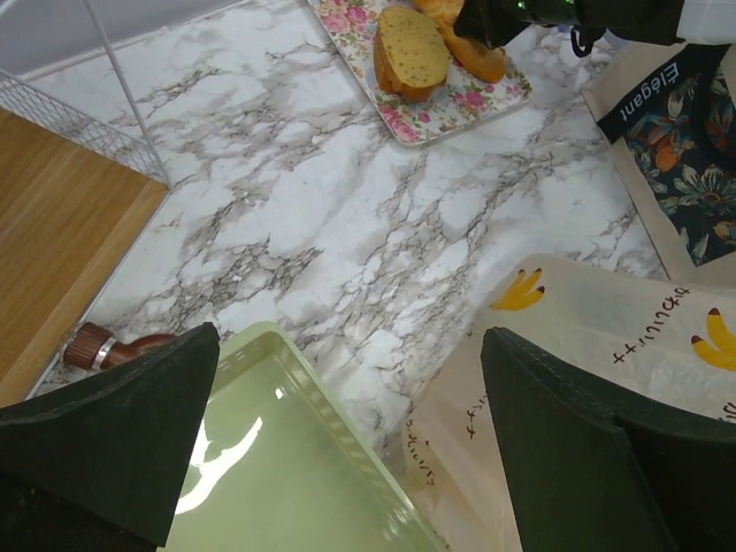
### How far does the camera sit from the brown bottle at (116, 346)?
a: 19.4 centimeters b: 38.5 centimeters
b

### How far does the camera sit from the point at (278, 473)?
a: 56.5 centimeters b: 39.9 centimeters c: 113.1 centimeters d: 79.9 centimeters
b

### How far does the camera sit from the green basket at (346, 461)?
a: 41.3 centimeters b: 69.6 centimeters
a

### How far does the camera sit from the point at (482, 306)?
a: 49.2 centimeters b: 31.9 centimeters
a

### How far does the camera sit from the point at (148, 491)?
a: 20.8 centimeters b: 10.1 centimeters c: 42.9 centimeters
b

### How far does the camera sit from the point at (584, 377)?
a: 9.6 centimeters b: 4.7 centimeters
a

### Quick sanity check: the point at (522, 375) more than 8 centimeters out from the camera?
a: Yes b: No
a

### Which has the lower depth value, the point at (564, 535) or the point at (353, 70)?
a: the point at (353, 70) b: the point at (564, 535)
b

